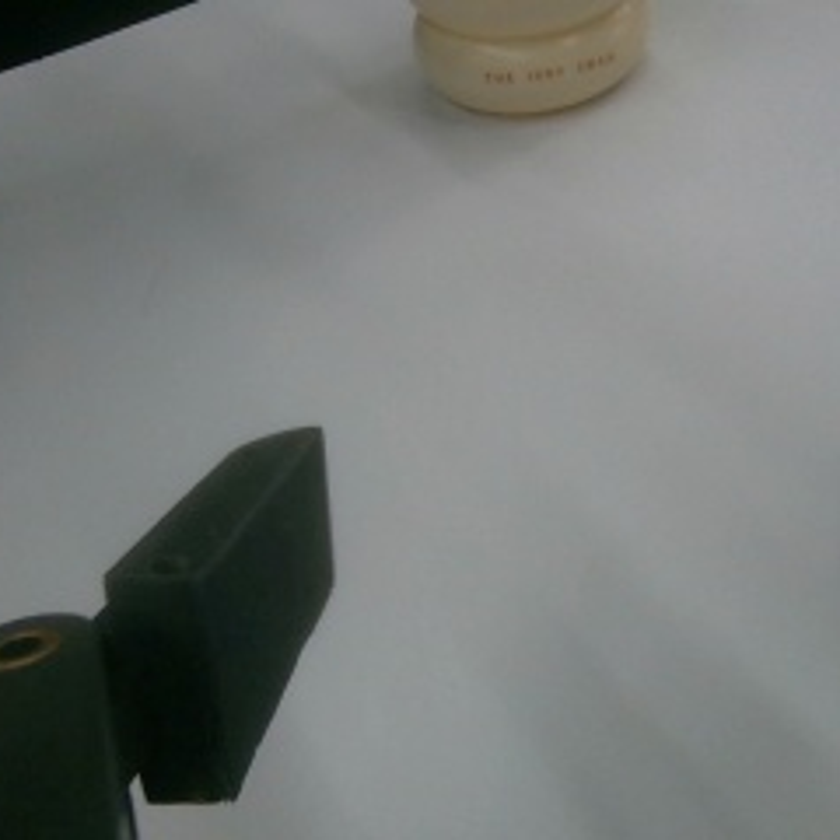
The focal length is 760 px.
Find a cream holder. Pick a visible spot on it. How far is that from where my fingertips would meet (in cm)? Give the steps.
Where the fingertips would meet: pixel (580, 464), depth ~ 11.2 cm
Cream holder: pixel (519, 57), depth ~ 29.7 cm
Forward = object depth - fingertip depth = 29.7 - 11.2 = 18.5 cm
Right of the fingertips ~ -0.9 cm
Down from the fingertips ~ -14.8 cm
Straight-line distance = sqrt(forward**2 + right**2 + down**2) = sqrt(18.5**2 + (-0.9)**2 + (-14.8)**2) = 23.7 cm
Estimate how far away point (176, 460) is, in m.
0.22
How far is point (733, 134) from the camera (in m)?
0.30
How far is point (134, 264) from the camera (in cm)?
28.7
